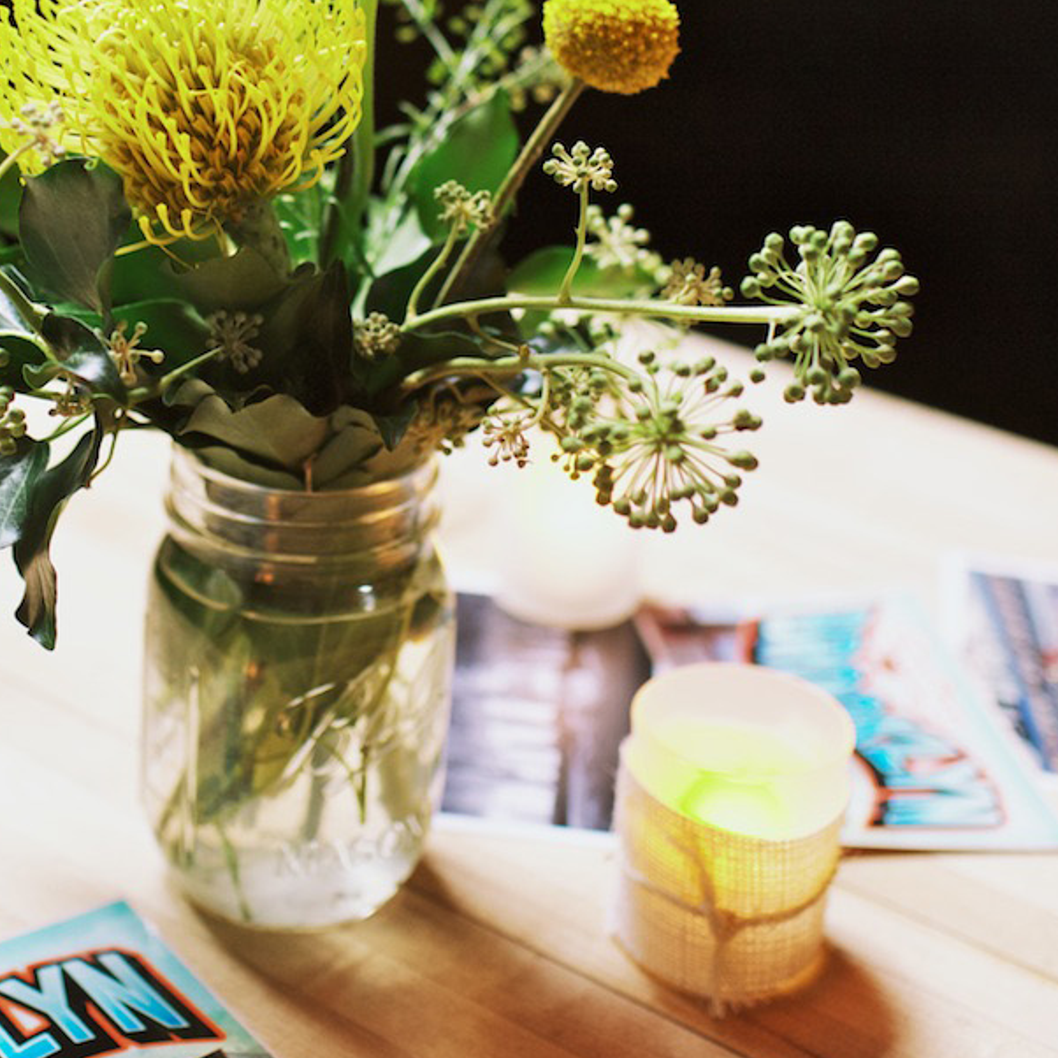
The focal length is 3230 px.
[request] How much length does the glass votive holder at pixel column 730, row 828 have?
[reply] It's 8.9 cm long.
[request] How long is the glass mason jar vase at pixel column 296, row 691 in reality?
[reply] 11.0 cm.
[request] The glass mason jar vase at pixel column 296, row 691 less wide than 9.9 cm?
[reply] yep
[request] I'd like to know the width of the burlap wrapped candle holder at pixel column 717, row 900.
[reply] I'd put it at 5.9 cm.
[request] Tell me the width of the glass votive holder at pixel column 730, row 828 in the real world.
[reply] Somewhere near 5.8 cm.
